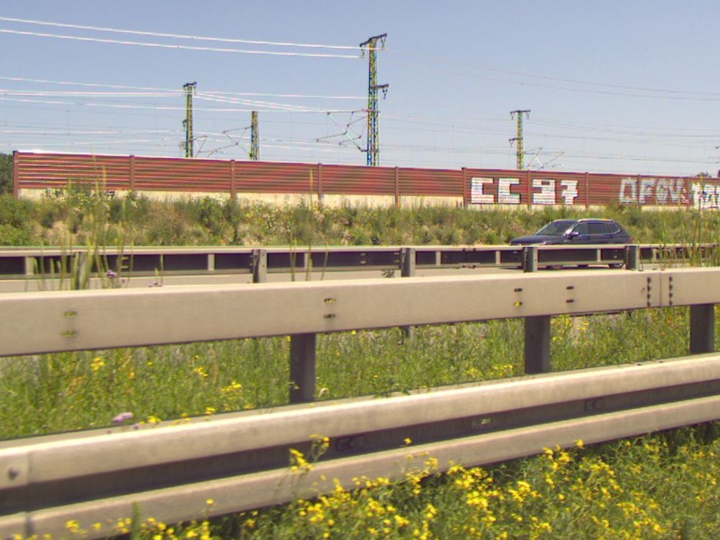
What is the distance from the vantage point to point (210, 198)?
120ft

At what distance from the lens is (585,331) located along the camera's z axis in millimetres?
6519

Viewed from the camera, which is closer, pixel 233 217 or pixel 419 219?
pixel 233 217

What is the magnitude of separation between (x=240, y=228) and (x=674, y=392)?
3251 cm

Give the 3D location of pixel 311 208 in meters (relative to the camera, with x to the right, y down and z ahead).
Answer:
(-2.37, -2.87, 39.03)

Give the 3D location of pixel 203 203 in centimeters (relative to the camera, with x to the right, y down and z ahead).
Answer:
(-686, -279, 3558)

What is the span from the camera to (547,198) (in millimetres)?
51200

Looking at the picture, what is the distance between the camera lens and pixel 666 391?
416cm

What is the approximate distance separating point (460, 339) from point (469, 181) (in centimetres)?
4337

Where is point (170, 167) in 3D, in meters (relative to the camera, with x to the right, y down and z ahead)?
(-8.76, -4.53, 37.37)

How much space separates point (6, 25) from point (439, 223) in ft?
84.8

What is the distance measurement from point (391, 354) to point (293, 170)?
3709 cm

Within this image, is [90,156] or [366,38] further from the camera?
[366,38]

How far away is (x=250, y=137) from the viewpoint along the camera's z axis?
202 ft

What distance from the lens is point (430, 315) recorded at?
3.51 metres

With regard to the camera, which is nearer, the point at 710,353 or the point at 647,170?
the point at 710,353

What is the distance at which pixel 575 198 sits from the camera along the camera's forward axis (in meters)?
52.9

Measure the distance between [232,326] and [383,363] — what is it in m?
1.70

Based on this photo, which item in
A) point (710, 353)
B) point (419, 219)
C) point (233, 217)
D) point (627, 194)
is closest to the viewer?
point (710, 353)

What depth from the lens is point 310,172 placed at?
137 feet

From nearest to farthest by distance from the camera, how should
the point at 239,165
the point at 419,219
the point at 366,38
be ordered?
1. the point at 239,165
2. the point at 419,219
3. the point at 366,38

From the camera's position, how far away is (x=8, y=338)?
8.41 ft

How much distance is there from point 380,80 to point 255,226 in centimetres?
2181
